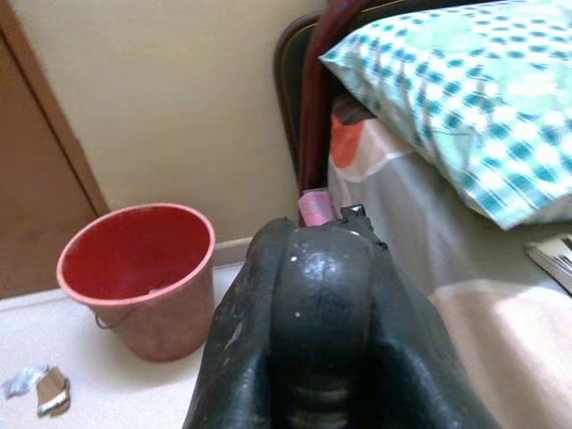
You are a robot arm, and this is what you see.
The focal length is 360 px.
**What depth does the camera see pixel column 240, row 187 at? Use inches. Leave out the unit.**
34.7

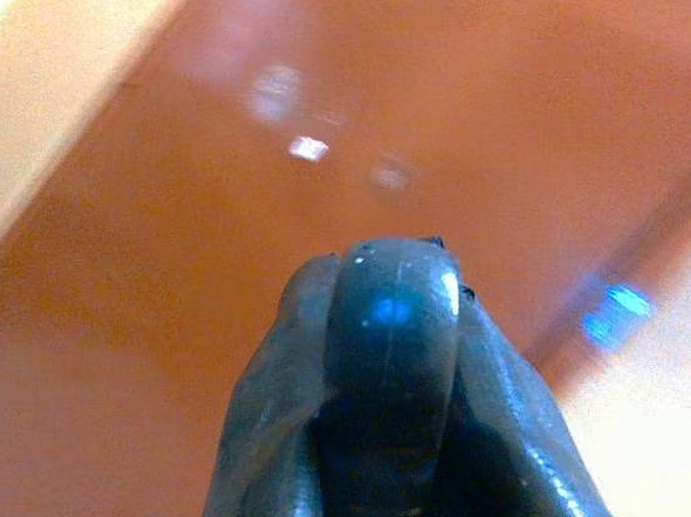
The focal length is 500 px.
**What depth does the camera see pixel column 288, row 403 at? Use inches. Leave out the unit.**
2.5

